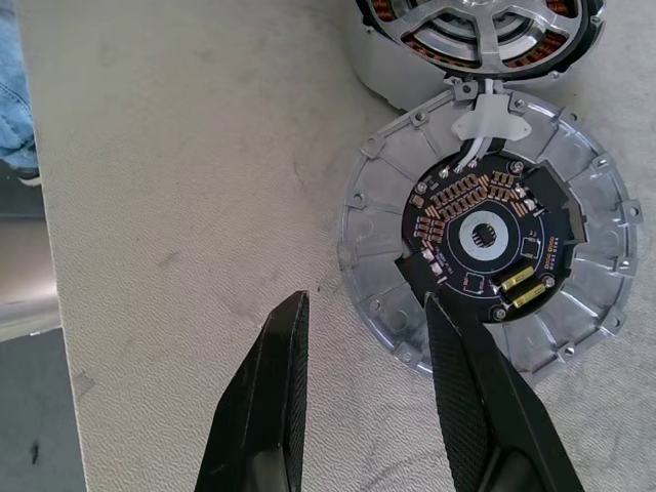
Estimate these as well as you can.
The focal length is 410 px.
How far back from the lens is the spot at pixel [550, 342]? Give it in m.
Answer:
0.122 m.
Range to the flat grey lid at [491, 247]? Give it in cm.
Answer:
13.1 cm.
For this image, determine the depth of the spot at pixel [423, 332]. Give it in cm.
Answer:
12.0 cm.
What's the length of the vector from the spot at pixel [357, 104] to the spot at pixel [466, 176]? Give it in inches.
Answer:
2.2 in.
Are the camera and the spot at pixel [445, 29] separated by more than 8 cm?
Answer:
Yes.
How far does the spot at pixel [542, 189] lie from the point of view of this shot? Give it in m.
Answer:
0.133 m.
